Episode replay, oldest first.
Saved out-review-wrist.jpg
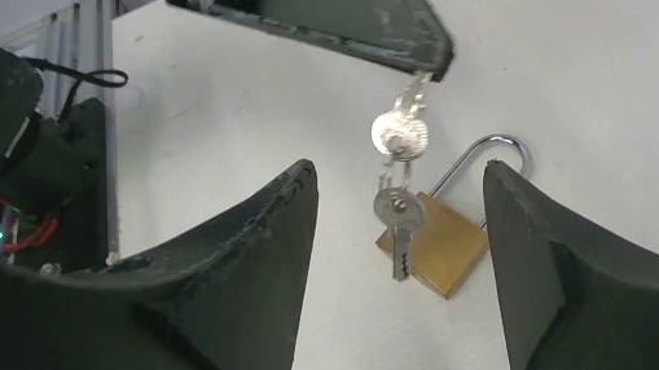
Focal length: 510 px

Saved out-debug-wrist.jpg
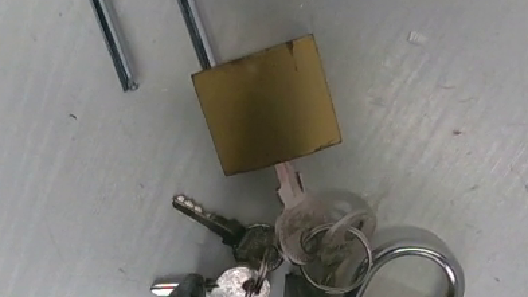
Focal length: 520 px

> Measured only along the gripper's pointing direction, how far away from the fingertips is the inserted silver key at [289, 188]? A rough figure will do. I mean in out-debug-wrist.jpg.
around 13 mm
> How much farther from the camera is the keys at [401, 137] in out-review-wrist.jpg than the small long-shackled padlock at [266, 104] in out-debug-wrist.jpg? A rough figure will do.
48 mm
